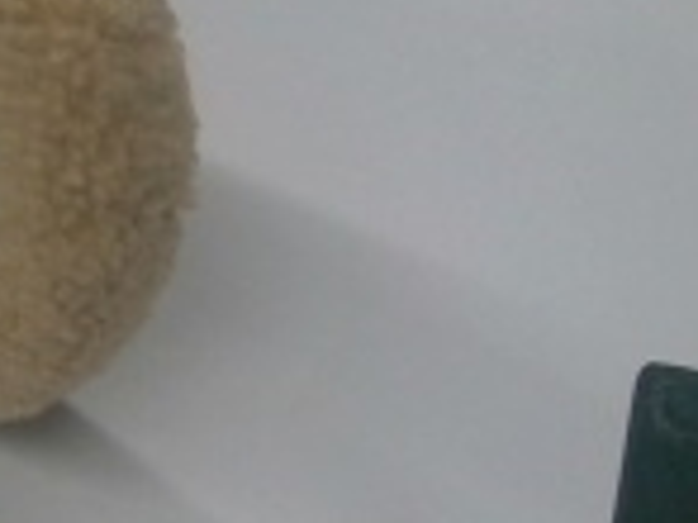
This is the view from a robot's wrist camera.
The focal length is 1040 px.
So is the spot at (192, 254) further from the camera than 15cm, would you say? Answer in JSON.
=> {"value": true}
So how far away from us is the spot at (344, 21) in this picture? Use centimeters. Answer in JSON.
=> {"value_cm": 32.4}
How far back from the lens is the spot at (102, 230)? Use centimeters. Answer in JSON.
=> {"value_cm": 15.7}
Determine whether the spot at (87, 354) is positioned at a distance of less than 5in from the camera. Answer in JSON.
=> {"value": false}
